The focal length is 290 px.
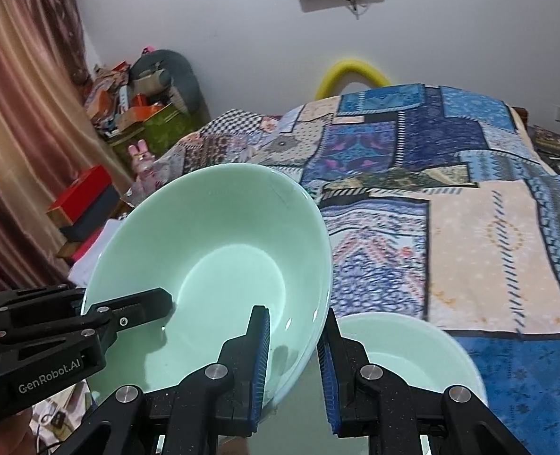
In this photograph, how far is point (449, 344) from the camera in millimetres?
199

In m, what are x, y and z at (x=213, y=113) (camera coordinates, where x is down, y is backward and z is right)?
(-0.743, -1.773, -0.433)

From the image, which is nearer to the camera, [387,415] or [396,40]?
[387,415]

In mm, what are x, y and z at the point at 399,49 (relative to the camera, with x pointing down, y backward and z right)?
(-906, -1178, 586)

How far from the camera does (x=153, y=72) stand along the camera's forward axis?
147.5cm

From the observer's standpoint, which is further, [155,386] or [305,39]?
[305,39]

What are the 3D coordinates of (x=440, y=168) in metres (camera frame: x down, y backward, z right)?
(-0.117, -0.488, 0.304)

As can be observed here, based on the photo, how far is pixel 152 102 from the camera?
154.2 centimetres

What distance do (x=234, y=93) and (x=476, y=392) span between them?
179.9 cm

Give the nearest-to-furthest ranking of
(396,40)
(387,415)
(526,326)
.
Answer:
(387,415)
(526,326)
(396,40)

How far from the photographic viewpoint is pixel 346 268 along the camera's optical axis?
1.052 feet

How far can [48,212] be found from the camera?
870 mm

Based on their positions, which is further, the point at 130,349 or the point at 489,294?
the point at 489,294

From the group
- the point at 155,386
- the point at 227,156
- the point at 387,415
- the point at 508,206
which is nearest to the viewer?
the point at 387,415

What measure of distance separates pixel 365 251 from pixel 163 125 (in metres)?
1.515

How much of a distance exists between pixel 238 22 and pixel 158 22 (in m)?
0.556

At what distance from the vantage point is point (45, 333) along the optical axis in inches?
3.70

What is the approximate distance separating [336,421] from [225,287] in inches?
4.55

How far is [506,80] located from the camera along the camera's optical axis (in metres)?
1.037

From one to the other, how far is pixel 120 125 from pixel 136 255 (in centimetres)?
158.8

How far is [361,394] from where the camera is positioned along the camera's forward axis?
0.228 feet

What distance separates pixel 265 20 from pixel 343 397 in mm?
1666

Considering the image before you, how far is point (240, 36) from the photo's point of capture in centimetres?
136.7
